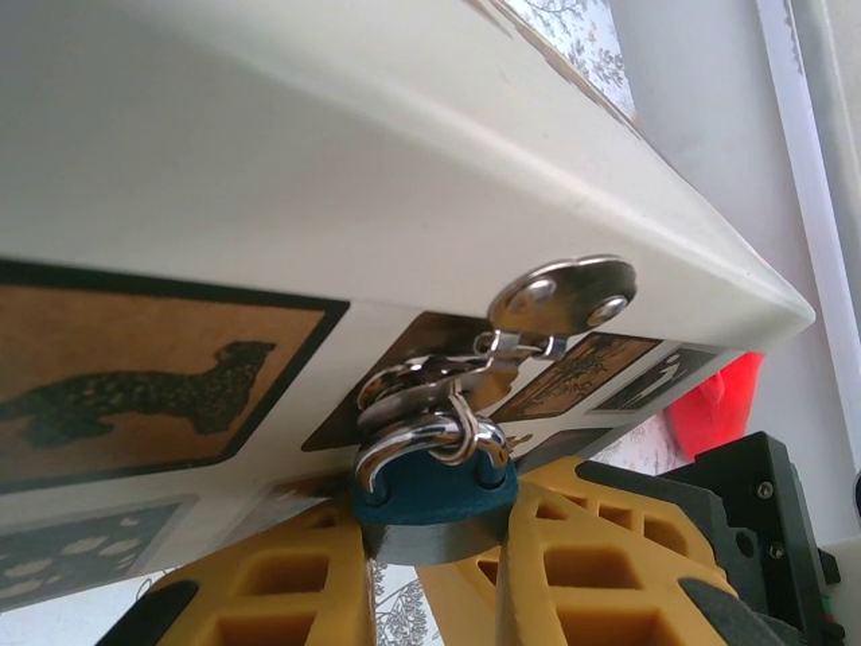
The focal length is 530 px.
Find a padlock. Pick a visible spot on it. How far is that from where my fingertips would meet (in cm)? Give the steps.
Where the fingertips would meet: at (435, 520), depth ≈ 9.3 cm
Padlock: at (425, 510), depth ≈ 7.3 cm
Ahead = object depth − fingertip depth = 7.3 − 9.3 = -2.0 cm
Right of the fingertips ≈ -0.2 cm
Down from the fingertips ≈ -0.9 cm
Total distance = √(ahead² + right² + down²) = √((-2.0)² + (-0.2)² + (-0.9)²) = 2.2 cm
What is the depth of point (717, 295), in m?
0.085
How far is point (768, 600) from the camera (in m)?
0.124
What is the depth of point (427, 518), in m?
0.072
